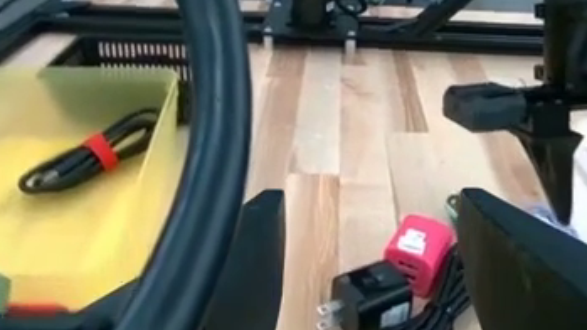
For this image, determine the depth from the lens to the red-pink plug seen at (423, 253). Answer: roughly 13.5 inches
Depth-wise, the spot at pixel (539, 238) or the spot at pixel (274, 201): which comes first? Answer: the spot at pixel (539, 238)
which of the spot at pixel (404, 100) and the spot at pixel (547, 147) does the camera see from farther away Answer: the spot at pixel (404, 100)
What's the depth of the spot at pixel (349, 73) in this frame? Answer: roughly 25.5 inches
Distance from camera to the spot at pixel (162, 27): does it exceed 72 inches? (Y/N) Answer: N
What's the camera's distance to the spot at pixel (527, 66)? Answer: roughly 26.8 inches
